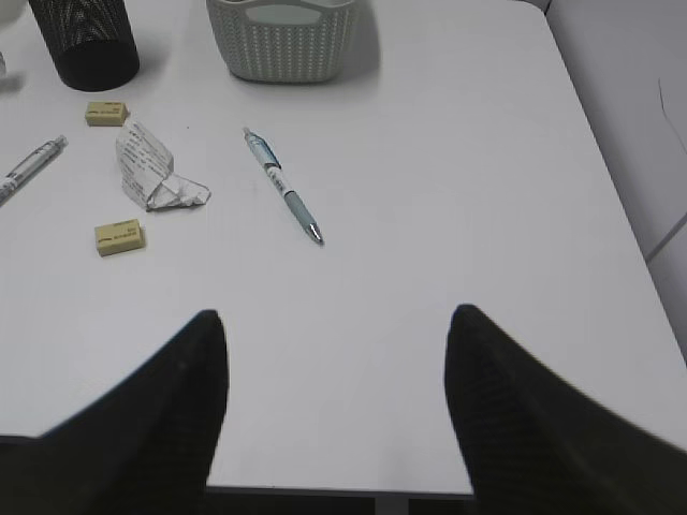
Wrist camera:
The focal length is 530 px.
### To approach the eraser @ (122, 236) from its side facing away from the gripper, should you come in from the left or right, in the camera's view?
left

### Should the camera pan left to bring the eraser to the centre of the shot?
yes

